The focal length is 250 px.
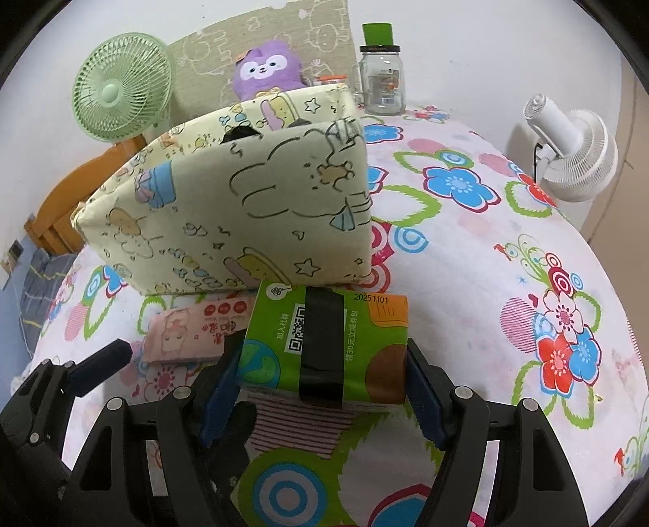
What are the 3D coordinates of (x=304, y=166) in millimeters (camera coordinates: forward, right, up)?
(90, -7, 43)

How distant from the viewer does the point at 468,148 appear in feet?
0.872

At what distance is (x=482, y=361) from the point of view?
11.1 cm

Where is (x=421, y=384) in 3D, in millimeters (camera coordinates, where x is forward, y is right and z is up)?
(82, 37, -40)

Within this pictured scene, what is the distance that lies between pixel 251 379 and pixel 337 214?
0.080 m

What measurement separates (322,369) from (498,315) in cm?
11.2

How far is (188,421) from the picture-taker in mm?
62

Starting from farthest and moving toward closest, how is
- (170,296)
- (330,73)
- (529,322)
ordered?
1. (330,73)
2. (170,296)
3. (529,322)

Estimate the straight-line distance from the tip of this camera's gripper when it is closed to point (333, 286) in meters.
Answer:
0.041

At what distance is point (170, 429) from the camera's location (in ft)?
0.176

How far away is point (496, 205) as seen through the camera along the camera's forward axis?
0.185 meters

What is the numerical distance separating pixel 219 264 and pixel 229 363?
0.065 metres

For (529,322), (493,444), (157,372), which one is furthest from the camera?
(157,372)

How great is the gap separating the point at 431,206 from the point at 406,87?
46.1 cm

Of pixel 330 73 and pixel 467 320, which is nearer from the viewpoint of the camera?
pixel 467 320

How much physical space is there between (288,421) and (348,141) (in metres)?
0.129

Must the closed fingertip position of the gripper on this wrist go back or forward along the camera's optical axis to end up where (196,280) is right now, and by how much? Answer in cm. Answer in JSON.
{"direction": "forward", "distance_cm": 2.4}

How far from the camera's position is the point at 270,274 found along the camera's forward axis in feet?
0.464

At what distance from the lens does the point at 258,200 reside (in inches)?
4.01

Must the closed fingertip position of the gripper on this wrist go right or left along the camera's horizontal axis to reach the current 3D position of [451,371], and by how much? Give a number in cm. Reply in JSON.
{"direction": "right", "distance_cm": 6.6}

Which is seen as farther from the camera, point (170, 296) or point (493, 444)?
point (170, 296)

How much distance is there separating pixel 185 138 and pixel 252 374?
0.247 meters

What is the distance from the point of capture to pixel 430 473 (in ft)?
0.268

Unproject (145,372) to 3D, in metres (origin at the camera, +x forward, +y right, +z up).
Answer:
(0.137, -0.127, -0.068)

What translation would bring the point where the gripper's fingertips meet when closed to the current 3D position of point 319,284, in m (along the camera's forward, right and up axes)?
(0.018, -0.003, 0.033)

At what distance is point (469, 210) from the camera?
18.5cm

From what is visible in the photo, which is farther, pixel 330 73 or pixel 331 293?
pixel 330 73
